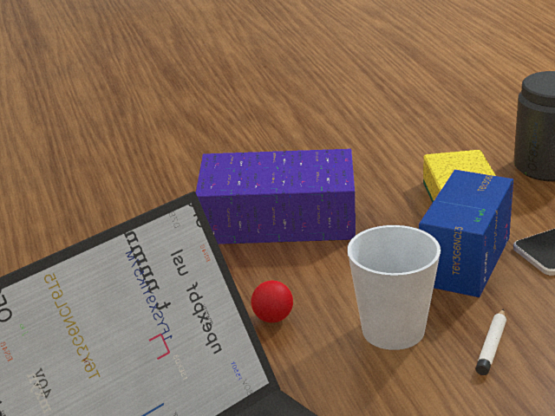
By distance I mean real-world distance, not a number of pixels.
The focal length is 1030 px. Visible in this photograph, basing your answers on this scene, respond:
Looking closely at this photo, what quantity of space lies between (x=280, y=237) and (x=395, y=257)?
19.2 cm

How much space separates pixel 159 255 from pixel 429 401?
27.8 centimetres

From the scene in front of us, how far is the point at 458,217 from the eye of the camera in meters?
1.06

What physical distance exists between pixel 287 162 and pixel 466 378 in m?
0.37

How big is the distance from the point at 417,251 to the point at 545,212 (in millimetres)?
267

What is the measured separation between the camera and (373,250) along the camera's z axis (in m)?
1.02

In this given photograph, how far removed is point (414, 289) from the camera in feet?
3.14

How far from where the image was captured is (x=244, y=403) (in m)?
0.92

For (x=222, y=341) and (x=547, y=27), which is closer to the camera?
(x=222, y=341)

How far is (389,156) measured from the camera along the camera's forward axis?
1354 mm

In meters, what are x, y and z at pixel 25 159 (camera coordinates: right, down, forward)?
(-0.339, -0.065, 1.401)

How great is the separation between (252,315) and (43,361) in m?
0.28

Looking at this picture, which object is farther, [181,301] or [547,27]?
[547,27]

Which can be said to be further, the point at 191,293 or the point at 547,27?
the point at 547,27

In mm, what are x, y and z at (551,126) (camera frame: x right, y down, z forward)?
(330, -97, 1230)

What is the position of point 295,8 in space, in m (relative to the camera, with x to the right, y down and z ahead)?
(0.032, -0.363, 1.877)

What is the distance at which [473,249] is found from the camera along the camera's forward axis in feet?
3.42

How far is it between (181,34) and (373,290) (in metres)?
0.94

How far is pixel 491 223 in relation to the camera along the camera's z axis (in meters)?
1.06

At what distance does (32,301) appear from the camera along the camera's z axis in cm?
83.3

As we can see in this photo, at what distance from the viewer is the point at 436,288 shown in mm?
1086
